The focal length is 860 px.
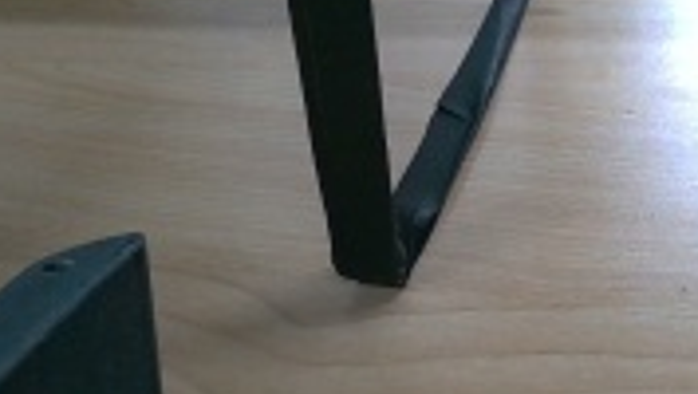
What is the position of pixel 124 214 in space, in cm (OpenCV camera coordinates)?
(-5.8, 0.5, 23.2)

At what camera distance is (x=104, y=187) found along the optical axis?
0.801 ft

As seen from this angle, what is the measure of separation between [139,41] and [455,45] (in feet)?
0.380

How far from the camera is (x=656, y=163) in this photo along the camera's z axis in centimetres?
21.4

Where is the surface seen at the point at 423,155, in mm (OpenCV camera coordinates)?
(20, -11, 228)

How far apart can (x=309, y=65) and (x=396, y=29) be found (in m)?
0.150

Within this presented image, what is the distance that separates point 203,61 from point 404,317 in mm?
150

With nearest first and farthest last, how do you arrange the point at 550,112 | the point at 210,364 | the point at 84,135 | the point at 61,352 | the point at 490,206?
the point at 61,352 → the point at 210,364 → the point at 490,206 → the point at 550,112 → the point at 84,135

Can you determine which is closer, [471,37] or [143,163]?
[143,163]

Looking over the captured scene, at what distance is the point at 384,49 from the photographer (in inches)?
11.42

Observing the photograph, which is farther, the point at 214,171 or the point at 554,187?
the point at 214,171

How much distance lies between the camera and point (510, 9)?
28.8 cm

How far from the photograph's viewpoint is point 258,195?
0.752ft

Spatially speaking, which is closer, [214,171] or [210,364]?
[210,364]

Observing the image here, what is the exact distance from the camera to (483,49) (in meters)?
0.270

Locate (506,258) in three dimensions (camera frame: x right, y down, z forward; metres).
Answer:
(0.036, 0.014, 0.193)

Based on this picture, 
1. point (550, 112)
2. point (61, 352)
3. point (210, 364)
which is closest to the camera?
point (61, 352)

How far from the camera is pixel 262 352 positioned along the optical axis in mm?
182

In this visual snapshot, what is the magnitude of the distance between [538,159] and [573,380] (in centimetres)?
7.7

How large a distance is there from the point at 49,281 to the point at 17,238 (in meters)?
0.153

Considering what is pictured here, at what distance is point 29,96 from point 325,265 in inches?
5.77

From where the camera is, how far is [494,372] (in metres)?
0.166

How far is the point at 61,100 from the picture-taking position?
0.957 ft
